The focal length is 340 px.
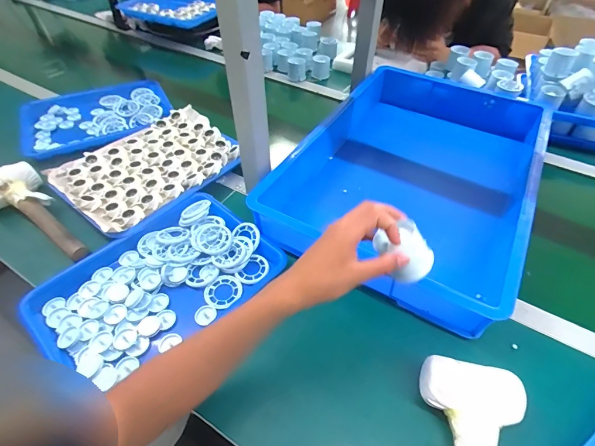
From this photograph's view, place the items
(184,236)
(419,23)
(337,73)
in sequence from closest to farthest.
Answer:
1. (184,236)
2. (419,23)
3. (337,73)

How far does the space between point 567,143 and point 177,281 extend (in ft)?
3.133

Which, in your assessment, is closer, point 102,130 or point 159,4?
point 102,130

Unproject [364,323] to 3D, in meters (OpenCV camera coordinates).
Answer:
(0.103, 0.154, 0.521)

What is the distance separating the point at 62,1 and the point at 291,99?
128.8 centimetres

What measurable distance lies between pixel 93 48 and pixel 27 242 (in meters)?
1.581

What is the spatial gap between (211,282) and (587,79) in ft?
2.991

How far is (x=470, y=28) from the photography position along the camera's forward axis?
3.464ft

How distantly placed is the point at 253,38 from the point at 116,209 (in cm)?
38.4

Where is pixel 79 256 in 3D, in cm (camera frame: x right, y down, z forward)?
(-36.8, 5.6, 58.8)

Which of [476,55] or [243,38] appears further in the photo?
[476,55]

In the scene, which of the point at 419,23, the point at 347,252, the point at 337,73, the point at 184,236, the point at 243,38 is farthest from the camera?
the point at 337,73

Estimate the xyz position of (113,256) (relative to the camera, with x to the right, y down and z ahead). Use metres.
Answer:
(-0.308, 0.056, 0.584)

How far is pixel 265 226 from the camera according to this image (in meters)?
0.599

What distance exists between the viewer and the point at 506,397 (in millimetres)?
397

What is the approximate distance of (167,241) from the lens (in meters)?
0.597

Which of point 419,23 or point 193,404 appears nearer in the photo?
point 193,404

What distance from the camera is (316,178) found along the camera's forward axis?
74.2 cm

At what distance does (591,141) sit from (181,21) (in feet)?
4.157

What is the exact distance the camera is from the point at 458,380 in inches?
16.17

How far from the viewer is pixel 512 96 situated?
781 mm

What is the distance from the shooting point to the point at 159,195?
0.658 meters

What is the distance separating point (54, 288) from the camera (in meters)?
0.541
